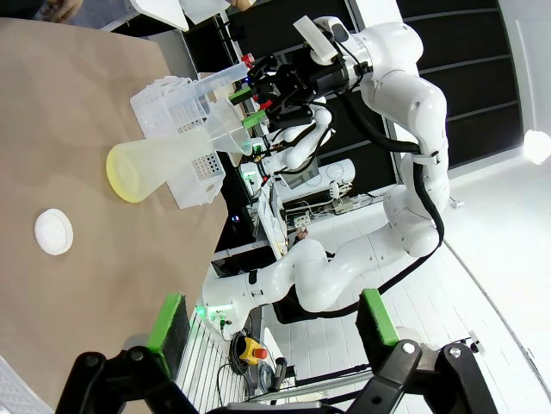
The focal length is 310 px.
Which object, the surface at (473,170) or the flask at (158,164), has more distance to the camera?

surface at (473,170)

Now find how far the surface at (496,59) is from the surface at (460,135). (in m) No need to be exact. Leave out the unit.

1.5

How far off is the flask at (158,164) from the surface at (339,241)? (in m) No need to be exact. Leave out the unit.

4.2

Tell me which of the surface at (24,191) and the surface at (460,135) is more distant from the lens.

surface at (460,135)

